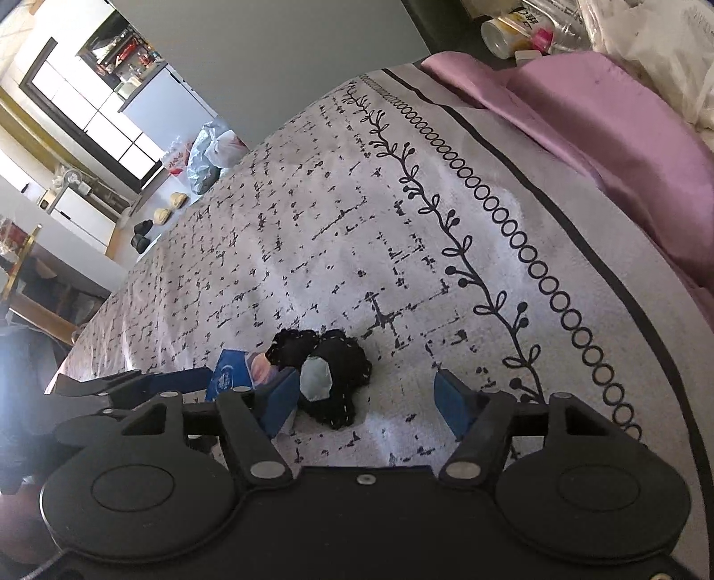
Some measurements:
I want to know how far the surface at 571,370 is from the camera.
129 mm
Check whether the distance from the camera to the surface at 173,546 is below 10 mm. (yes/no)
No
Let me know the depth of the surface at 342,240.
247 mm
